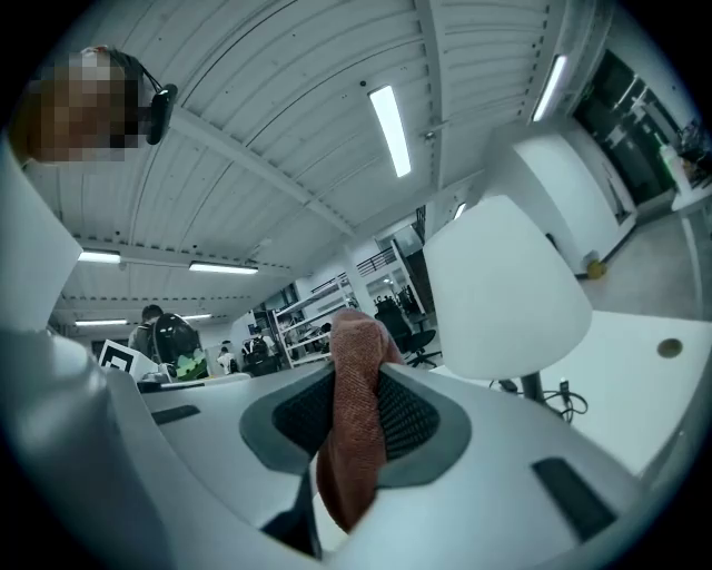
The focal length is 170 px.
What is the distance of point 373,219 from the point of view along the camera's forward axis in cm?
345.2

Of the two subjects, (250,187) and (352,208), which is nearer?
(250,187)

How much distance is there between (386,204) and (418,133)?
154.6 cm

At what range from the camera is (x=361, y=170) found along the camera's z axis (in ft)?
7.059

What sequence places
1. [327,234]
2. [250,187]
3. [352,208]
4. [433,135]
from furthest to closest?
[327,234]
[352,208]
[250,187]
[433,135]

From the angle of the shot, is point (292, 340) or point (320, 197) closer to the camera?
point (320, 197)

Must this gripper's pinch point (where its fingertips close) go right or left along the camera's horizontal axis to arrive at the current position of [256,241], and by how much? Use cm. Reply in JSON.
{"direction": "left", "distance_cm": 173.8}

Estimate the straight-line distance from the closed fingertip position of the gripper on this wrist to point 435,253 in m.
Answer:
0.170

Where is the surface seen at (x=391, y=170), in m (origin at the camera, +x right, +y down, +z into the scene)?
(0.531, -1.725, 2.333)

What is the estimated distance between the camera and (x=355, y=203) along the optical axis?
282.8 cm

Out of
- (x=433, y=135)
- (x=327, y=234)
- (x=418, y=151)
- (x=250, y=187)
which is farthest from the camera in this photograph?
(x=327, y=234)

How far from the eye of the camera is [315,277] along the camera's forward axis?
209.19 inches

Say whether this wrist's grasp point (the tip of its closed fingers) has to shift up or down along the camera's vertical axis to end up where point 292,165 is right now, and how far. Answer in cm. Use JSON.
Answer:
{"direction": "up", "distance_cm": 139.7}

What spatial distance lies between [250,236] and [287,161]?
4.698 feet

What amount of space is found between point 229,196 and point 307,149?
1.084 m

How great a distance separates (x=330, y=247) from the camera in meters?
3.763

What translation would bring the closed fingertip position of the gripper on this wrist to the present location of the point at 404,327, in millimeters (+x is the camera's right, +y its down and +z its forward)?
(713, 648, 2301)

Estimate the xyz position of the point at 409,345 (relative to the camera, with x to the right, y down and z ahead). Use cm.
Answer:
(71.2, 87.3, 212.6)

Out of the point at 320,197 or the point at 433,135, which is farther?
the point at 320,197

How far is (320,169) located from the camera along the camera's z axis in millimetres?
1882

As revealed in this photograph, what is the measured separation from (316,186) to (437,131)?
1.809m

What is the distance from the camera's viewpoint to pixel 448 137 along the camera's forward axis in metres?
1.850

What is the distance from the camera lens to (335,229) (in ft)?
11.123

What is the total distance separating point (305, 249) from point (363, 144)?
2.498 meters

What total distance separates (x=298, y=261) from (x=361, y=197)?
7.209 ft

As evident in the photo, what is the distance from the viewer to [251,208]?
1.969m

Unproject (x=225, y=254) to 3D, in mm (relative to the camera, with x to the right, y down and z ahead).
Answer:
(-2323, -468, 2500)
